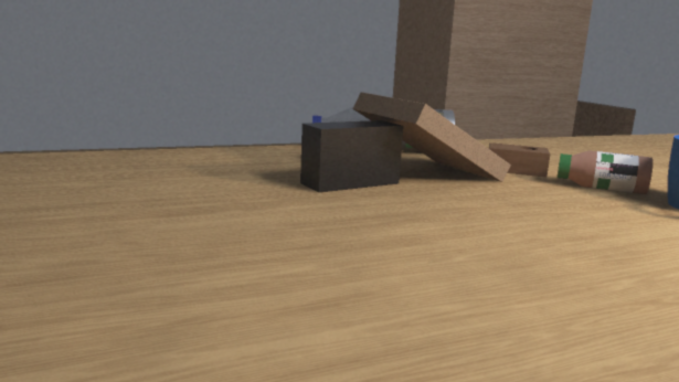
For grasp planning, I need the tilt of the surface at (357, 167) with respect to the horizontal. 90°
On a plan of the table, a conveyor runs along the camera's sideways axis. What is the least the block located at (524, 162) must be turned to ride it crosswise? 76°
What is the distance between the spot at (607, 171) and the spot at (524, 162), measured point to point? 10.6 centimeters
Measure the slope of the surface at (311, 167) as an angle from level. 90°
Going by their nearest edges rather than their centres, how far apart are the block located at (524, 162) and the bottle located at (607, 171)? 1.8 centimeters
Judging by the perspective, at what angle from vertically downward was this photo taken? 75°
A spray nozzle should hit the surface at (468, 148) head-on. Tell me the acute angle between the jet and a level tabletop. 0°
